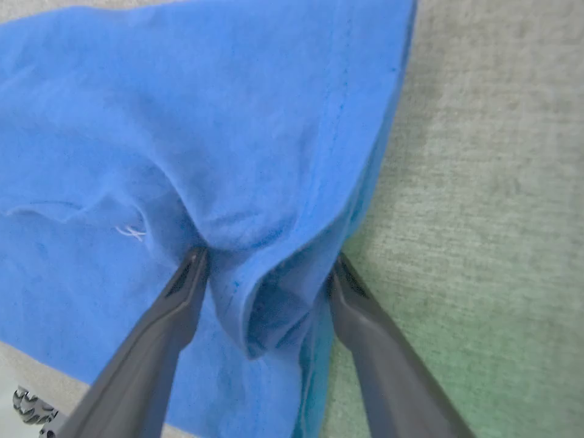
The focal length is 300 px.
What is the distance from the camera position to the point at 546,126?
7.7 cm

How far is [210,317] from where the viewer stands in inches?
4.16

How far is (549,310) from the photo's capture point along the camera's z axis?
78 mm

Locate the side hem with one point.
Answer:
[365, 152]

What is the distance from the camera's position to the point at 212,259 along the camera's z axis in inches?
3.94

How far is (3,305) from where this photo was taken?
0.138 metres

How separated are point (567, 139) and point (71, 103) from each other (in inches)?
6.18

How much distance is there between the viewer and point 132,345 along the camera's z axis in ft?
0.211

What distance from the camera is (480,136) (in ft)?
0.264

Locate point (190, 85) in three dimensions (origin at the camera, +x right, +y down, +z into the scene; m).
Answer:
(-0.034, -0.045, 0.097)

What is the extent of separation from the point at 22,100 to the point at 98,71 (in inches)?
1.69

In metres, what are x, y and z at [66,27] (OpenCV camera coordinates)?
(-0.088, -0.075, 0.107)

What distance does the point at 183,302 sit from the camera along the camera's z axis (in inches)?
3.03

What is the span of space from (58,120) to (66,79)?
0.057 ft

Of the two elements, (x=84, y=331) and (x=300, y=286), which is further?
(x=84, y=331)

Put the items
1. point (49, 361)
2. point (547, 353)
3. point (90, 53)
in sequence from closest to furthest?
point (547, 353), point (90, 53), point (49, 361)

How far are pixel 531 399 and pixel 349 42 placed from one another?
0.105 meters

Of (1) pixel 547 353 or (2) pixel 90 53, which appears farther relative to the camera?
(2) pixel 90 53
